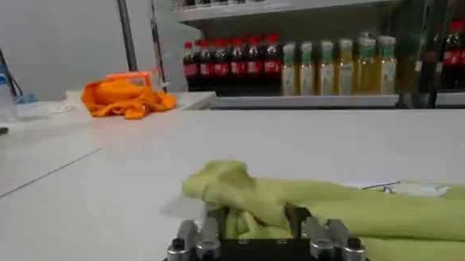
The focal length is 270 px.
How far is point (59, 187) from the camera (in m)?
0.301
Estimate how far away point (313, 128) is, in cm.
45.6
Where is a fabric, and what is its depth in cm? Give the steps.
Location: (111, 97)
Endpoints: (82, 96), (175, 102)
Span in the image = sqrt((175 - 82)^2 + (102 - 96)^2) = 93 px
Real span: about 24.0 cm
Distance = focal length * real span / span in the image = 270 * 24.0 / 93 = 69.7 cm
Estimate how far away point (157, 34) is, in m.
1.054
